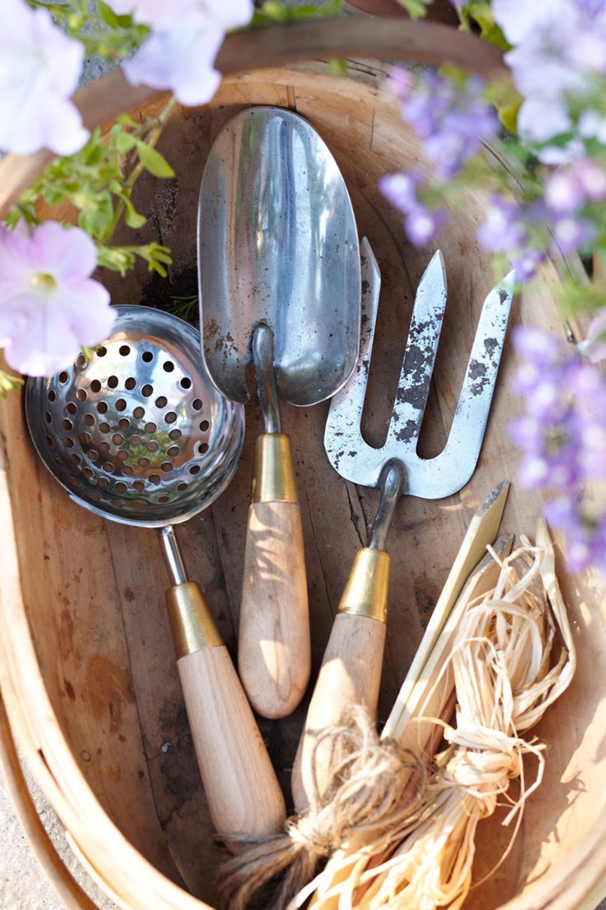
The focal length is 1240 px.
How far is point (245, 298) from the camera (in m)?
0.61
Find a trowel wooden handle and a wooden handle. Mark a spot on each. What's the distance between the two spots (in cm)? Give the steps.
Trowel wooden handle: at (273, 589), depth ~ 56.1 cm
Wooden handle: at (221, 723), depth ~ 54.9 cm
Offset in the image plane ~ 6.3 cm
Depth offset = 56.1 - 54.9 = 1.2 cm
Straight-line distance = sqrt(offset in the image plane**2 + depth offset**2) = sqrt(6.3**2 + 1.2**2) = 6.4 cm
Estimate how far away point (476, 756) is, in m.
0.52
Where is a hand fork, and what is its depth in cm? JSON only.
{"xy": [392, 480], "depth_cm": 60.3}
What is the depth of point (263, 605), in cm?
56.0
